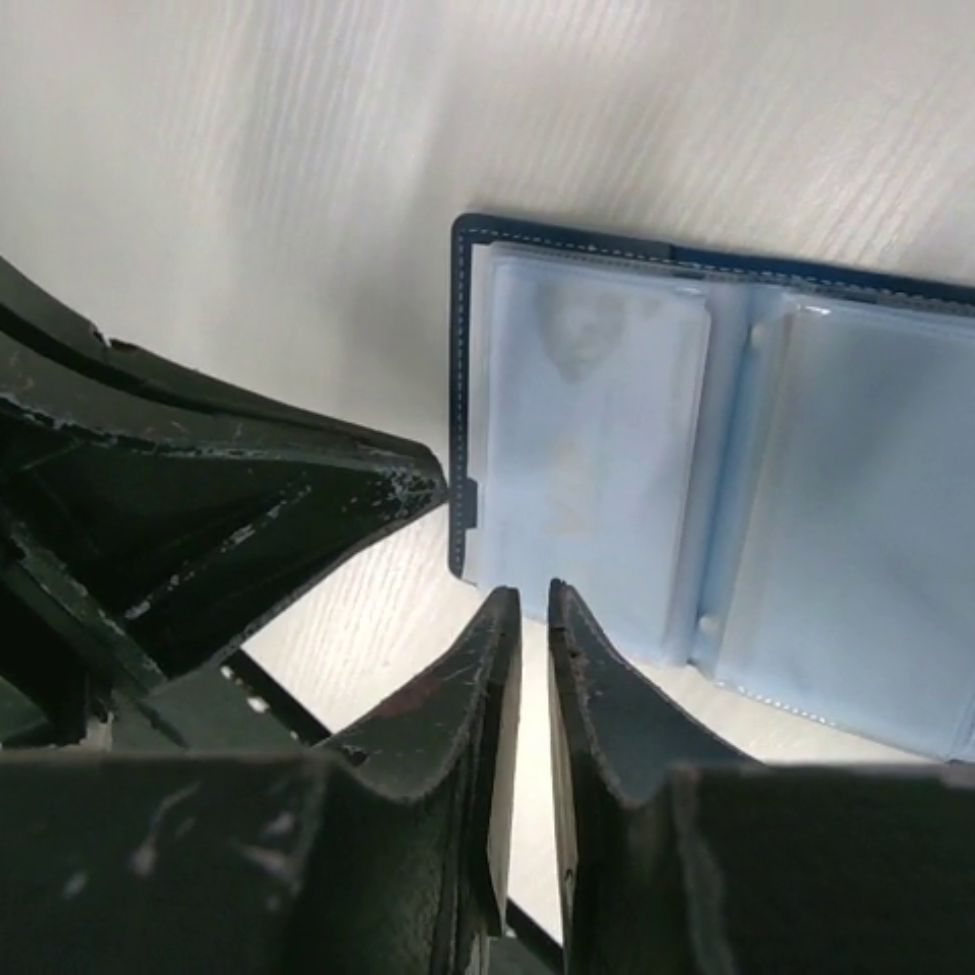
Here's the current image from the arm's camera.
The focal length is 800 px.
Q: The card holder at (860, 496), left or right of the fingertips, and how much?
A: right: 6.8 cm
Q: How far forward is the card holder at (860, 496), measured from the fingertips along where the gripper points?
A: around 2.6 cm
